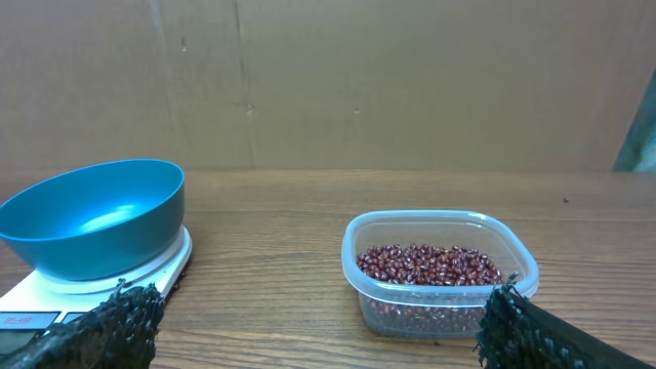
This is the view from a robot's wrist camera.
**Tell me whether the scale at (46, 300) is left or right of the end effector.
1: left
2: right**
1

**If we only count the gripper's forward direction, how far is the blue bowl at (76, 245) from the fingertips?
1: 61.7 centimetres
2: 38.9 centimetres
3: 24.5 centimetres
4: 15.5 centimetres**
4

**fingertips to the scale, forward component along the gripper's axis only?
1: 16.5 centimetres
2: 8.3 centimetres**
1

**Is the blue bowl on the left or right of the gripper as seen in the photo?
1: right
2: left**
2

